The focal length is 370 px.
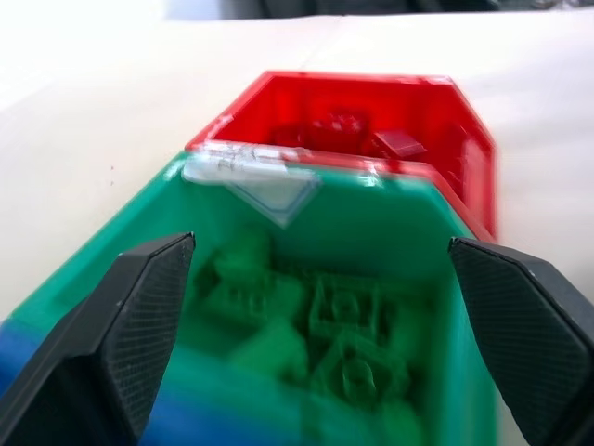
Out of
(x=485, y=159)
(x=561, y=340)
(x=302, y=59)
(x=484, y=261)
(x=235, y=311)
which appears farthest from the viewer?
(x=302, y=59)

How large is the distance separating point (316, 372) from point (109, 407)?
11.5 centimetres

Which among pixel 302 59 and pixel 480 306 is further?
pixel 302 59

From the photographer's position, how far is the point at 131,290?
0.066 metres

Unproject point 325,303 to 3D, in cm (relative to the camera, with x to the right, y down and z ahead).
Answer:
(1.6, 4.1, 19.2)

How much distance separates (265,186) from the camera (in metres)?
0.197

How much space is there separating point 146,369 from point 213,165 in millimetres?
147

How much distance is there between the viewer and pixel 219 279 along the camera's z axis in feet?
0.702

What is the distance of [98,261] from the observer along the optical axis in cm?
16.4

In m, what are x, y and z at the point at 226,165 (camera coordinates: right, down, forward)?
(-0.038, -0.032, 0.202)

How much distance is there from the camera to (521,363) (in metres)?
0.070

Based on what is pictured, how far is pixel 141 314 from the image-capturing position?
0.221 feet

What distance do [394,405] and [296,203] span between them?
0.105 meters

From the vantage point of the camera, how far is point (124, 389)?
6.1 cm

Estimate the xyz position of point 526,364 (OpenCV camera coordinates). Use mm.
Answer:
(44, 27, 68)

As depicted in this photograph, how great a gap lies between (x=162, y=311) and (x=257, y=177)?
4.98 inches

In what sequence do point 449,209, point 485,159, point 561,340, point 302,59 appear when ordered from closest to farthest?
1. point 561,340
2. point 449,209
3. point 485,159
4. point 302,59

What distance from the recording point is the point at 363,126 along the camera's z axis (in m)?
0.280

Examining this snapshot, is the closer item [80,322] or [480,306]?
[80,322]

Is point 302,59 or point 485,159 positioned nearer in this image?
point 485,159

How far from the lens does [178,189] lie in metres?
0.205

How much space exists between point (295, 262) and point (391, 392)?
9.2cm

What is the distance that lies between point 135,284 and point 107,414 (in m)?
0.022
